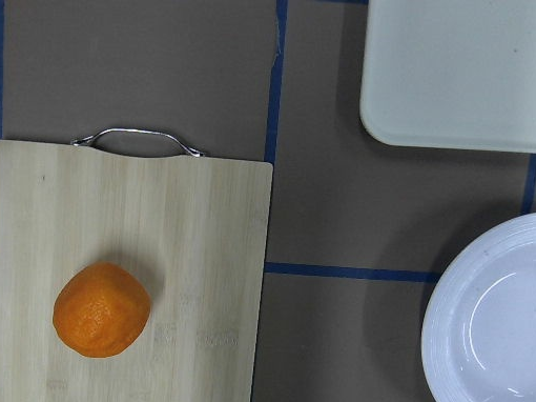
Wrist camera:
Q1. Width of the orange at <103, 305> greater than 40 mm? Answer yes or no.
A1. Yes.

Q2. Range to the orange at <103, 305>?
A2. 37.7 cm.

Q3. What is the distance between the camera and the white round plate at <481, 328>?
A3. 45.7 cm, roughly.

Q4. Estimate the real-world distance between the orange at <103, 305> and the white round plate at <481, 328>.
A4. Around 34.8 cm, point to point.

